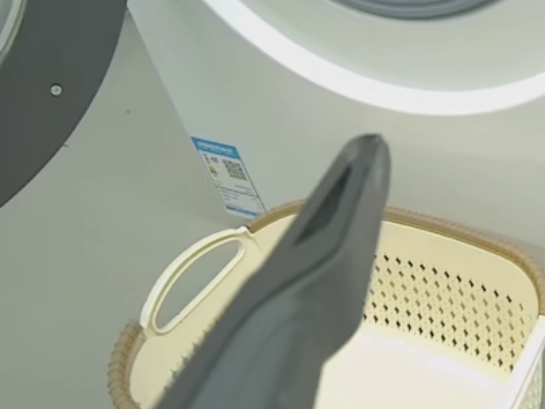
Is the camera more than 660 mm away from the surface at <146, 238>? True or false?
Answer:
true
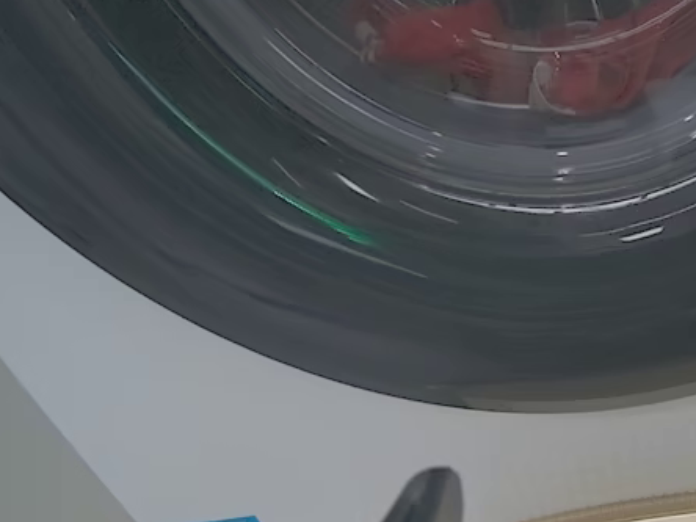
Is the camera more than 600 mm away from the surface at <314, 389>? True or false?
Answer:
false
